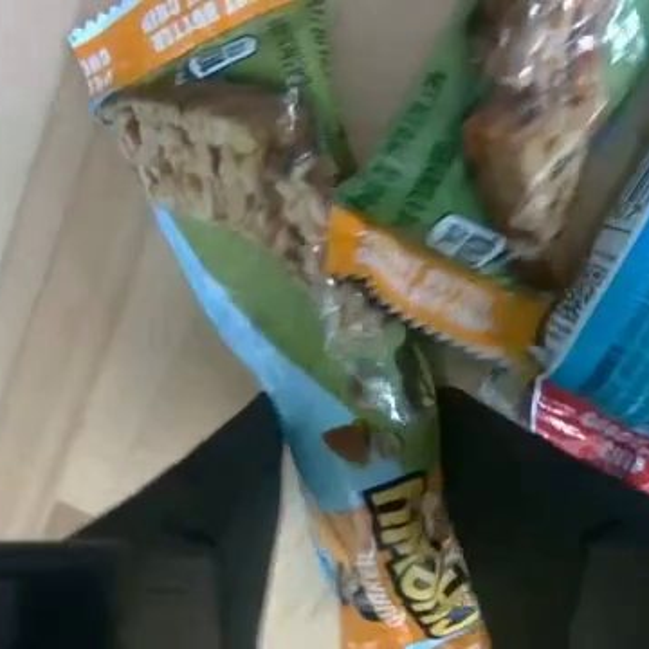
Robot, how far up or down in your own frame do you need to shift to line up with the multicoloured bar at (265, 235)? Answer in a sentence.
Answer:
That's 3.8 centimeters up, gripper frame.
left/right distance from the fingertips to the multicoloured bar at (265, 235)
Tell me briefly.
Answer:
About 1.8 centimeters left.
